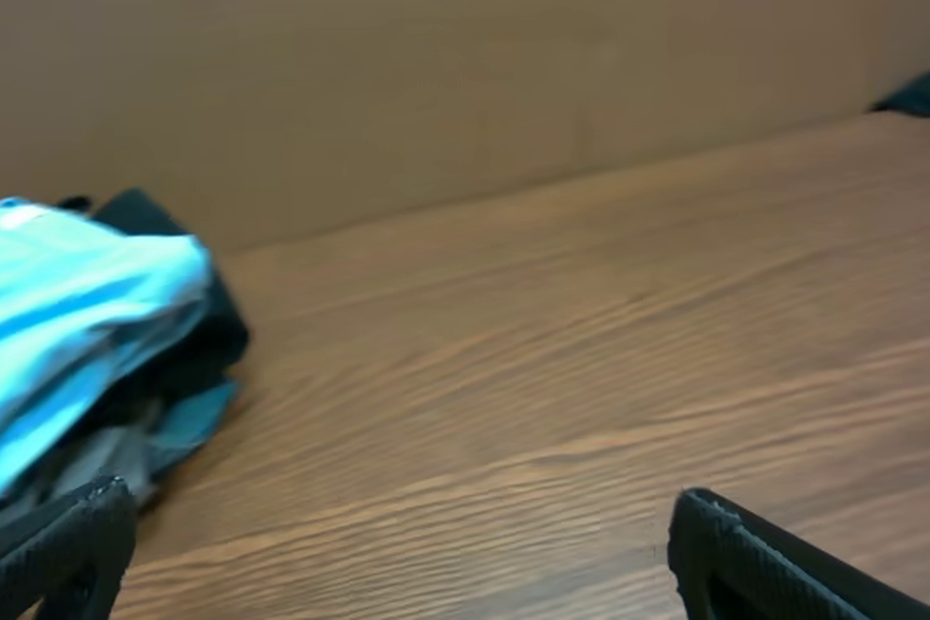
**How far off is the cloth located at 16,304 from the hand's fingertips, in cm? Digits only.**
23.9

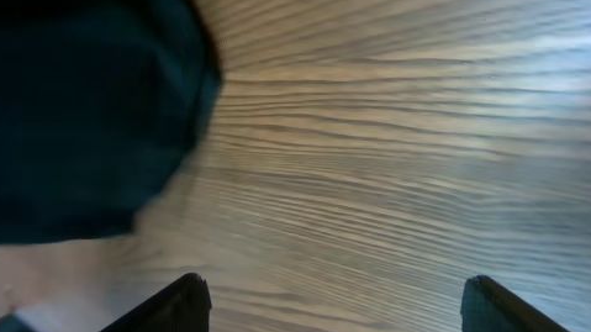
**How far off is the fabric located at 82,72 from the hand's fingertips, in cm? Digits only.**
25.2

